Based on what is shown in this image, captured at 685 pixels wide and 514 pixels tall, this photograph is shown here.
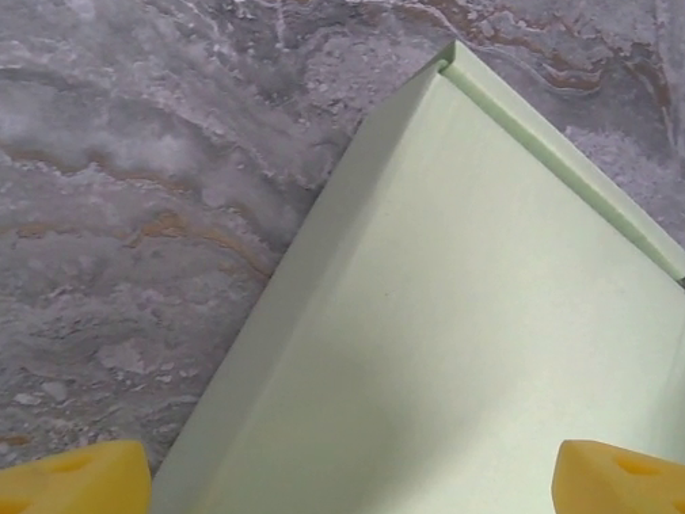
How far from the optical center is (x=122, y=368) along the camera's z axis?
0.127 meters

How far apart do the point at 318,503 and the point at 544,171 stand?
3.69 inches

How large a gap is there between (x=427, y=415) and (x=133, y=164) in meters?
0.092

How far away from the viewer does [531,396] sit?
0.404 feet

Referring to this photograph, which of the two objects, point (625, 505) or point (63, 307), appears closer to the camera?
point (625, 505)

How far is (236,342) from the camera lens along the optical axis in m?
0.136

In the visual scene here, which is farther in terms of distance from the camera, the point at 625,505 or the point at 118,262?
the point at 118,262

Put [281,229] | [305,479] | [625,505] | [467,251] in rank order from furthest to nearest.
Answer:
[281,229] > [467,251] > [305,479] > [625,505]

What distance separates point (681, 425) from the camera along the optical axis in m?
0.147

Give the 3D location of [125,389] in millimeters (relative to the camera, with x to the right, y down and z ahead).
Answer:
(-52, 32, 127)

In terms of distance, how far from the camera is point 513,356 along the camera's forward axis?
122mm

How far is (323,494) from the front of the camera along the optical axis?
0.326 ft

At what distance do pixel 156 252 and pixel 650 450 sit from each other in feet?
0.458

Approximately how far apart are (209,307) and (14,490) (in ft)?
0.228

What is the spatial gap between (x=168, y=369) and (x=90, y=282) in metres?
0.028

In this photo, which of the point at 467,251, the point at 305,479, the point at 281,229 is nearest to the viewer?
the point at 305,479

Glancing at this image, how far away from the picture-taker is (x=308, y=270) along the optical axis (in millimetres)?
118

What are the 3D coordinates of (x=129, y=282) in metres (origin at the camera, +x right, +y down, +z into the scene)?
(-0.052, 0.006, 0.130)

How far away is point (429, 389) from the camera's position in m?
0.112

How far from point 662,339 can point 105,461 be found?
14.2 cm

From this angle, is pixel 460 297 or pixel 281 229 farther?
pixel 281 229

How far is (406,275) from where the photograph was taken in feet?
0.369

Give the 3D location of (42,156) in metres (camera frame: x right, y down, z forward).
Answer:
(-0.070, -0.023, 0.124)
